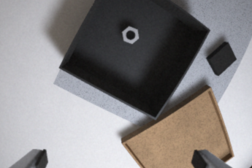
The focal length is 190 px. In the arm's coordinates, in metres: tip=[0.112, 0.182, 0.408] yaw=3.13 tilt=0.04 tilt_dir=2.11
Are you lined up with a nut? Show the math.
Nut: pixel (135, 36)
Where the gripper would land: (109, 63)
Gap right in the picture ≈ 0.052 m
Gap up in the picture ≈ 0.061 m
Picture right, in the arm's axes = (cos(yaw), sin(yaw)) = (cos(3.13), sin(3.13)) = (-1.000, 0.012)
Picture up, in the arm's axes = (-sin(yaw), cos(yaw)) = (-0.012, -1.000)
Move = gap right × picture right + gap up × picture up = 0.052 × (-1.000, 0.012) + 0.061 × (-0.012, -1.000) = (-0.053, -0.060) m
Target = tip + move = (0.112, 0.182) + (-0.053, -0.060) = (0.059, 0.122) m
Distance to move = √((-0.053)² + (-0.060)²) = 0.080 m
Lined up (within 0.02 m)? 0.080 ≥ 0.02, so no
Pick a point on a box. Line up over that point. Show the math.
Box: pixel (221, 58)
Where the gripper would land: (109, 63)
Gap right in the picture ≈ 0.269 m
Gap up in the picture ≈ 0.023 m
Picture right, in the arm's axes = (cos(yaw), sin(yaw)) = (cos(3.13), sin(3.13)) = (-1.000, 0.012)
Picture up, in the arm's axes = (-sin(yaw), cos(yaw)) = (-0.012, -1.000)
Move = gap right × picture right + gap up × picture up = 0.269 × (-1.000, 0.012) + 0.023 × (-0.012, -1.000) = (-0.269, -0.020) m
Target = tip + move = (0.112, 0.182) + (-0.269, -0.020) = (-0.157, 0.162) m
Distance to move = √((-0.269)² + (-0.020)²) = 0.270 m
Lined up before the move (within 0.02 m)? 0.270 ≥ 0.02, so no
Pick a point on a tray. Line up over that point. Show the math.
Tray: pixel (180, 142)
Where the gripper would land: (109, 63)
Gap right in the picture ≈ 0.195 m
Gap up in the picture ≈ -0.207 m
Picture right, in the arm's axes = (cos(yaw), sin(yaw)) = (cos(3.13), sin(3.13)) = (-1.000, 0.012)
Picture up, in the arm's axes = (-sin(yaw), cos(yaw)) = (-0.012, -1.000)
Move = gap right × picture right + gap up × picture up = 0.195 × (-1.000, 0.012) + (-0.207) × (-0.012, -1.000) = (-0.193, 0.209) m
Target = tip + move = (0.112, 0.182) + (-0.193, 0.209) = (-0.081, 0.391) m
Distance to move = √((-0.193)² + 0.209²) = 0.284 m
Lined up before the move (within 0.02 m)? 0.284 ≥ 0.02, so no
